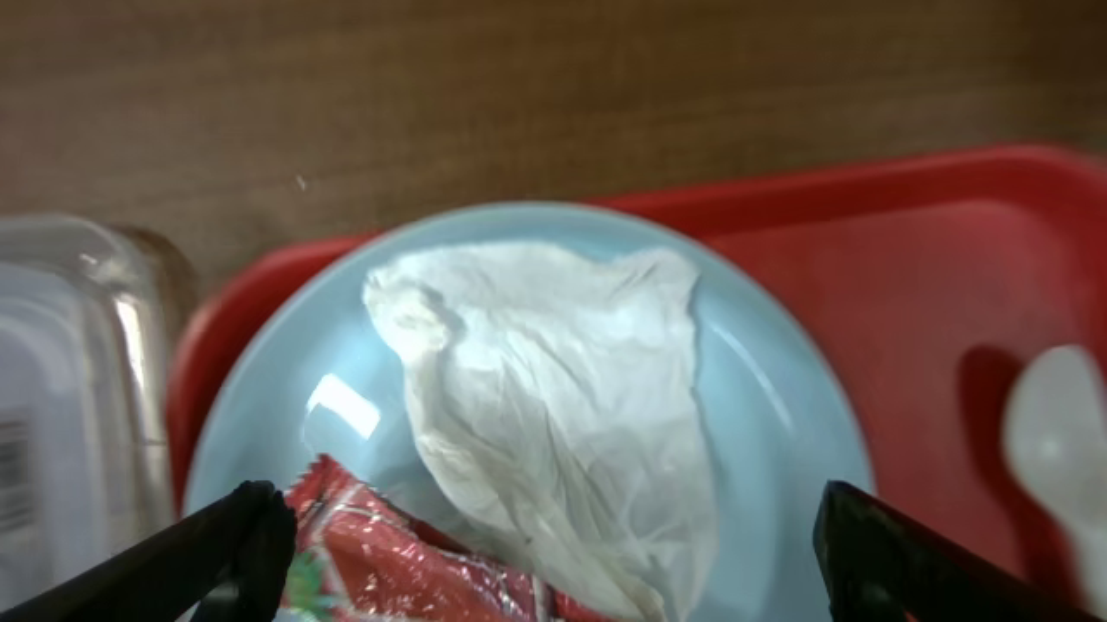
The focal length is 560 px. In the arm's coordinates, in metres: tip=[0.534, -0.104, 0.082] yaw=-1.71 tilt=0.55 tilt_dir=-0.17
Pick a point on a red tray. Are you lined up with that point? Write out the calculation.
Red tray: at (927, 256)
Going straight down, the gripper lands at: (546, 443)
Gap right in the picture ≈ 0.132 m
Gap up in the picture ≈ 0.063 m
Picture right, in the arm's axes = (cos(yaw), sin(yaw)) = (cos(-1.71), sin(-1.71)) = (-0.139, -0.990)
Picture up, in the arm's axes = (-sin(yaw), cos(yaw)) = (0.990, -0.139)
Move = gap right · picture right + gap up · picture up = 0.132 · (-0.139, -0.990) + 0.063 · (0.990, -0.139) = (0.044, -0.139) m
Goal = tip + move = (0.534, -0.104) + (0.044, -0.139) = (0.578, -0.243) m
Length of the move = √(0.044² + (-0.139)²) = 0.146 m
Lined up (within 0.02 m)? 0.146 ≥ 0.02, so no
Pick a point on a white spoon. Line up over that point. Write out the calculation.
White spoon: at (1055, 429)
Going straight down, the gripper lands at: (546, 443)
Gap right in the picture ≈ 0.166 m
Gap up in the picture ≈ 0.005 m
Picture right, in the arm's axes = (cos(yaw), sin(yaw)) = (cos(-1.71), sin(-1.71)) = (-0.139, -0.990)
Picture up, in the arm's axes = (-sin(yaw), cos(yaw)) = (0.990, -0.139)
Move = gap right · picture right + gap up · picture up = 0.166 · (-0.139, -0.990) + 0.005 · (0.990, -0.139) = (-0.018, -0.165) m
Goal = tip + move = (0.534, -0.104) + (-0.018, -0.165) = (0.516, -0.269) m
Length of the move = √((-0.018)² + (-0.165)²) = 0.166 m
Lined up to begin with (within 0.02 m)? 0.166 ≥ 0.02, so no
